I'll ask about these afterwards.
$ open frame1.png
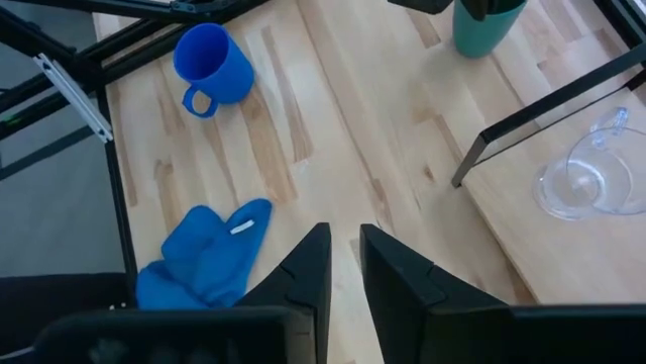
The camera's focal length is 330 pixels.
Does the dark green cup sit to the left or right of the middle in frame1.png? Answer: right
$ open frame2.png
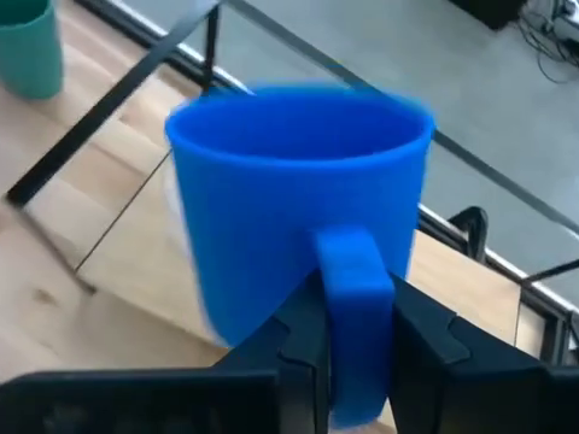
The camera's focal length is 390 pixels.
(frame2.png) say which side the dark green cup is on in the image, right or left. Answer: left
